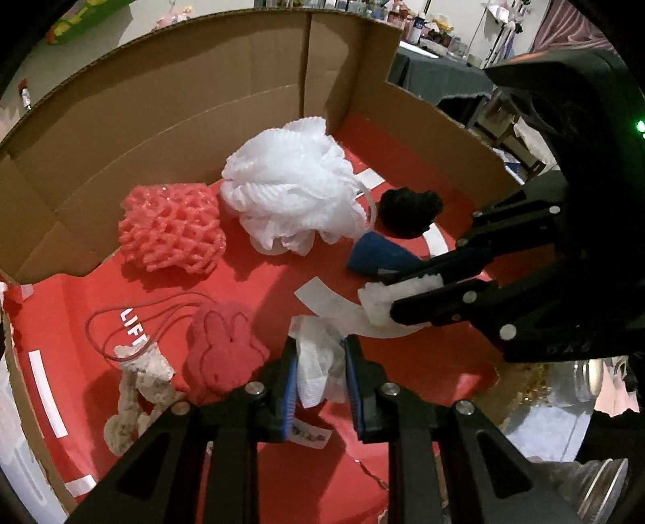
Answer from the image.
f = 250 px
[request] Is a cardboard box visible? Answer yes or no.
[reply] yes
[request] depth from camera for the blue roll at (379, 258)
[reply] about 153 millimetres
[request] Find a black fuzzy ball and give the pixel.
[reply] (411, 212)
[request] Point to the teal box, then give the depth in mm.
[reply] teal box not visible
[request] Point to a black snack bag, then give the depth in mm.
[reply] no black snack bag in this image
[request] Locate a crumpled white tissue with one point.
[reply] (315, 363)
